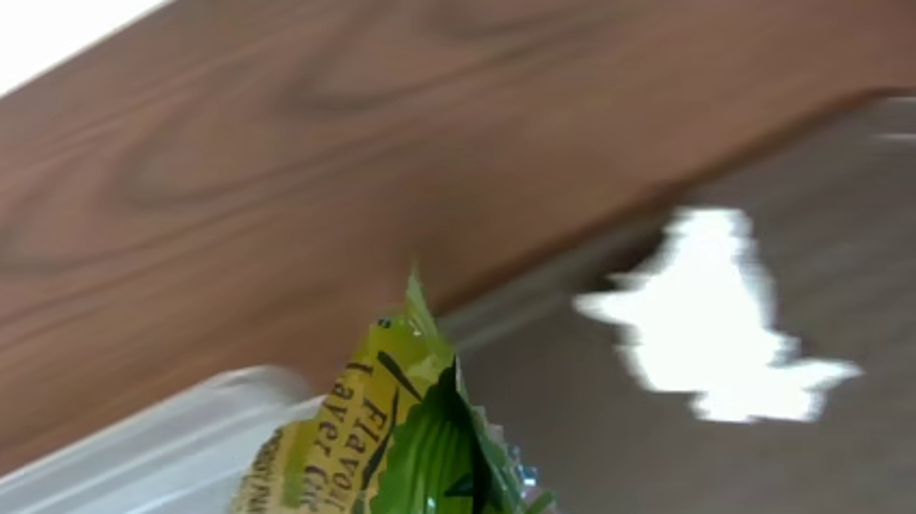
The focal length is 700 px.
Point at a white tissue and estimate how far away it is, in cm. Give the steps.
Pixel: (690, 307)
Endpoints: (654, 254), (792, 420)
Apparent size = √((792 − 654)² + (420 − 254)²) = 216 px
True size ≈ 9.4 cm
Depth = focal length × true size / apparent size = 700 × 9.4 / 216 = 30.5 cm
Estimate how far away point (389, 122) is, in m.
0.37
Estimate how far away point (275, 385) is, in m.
0.34
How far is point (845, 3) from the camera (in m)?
0.34
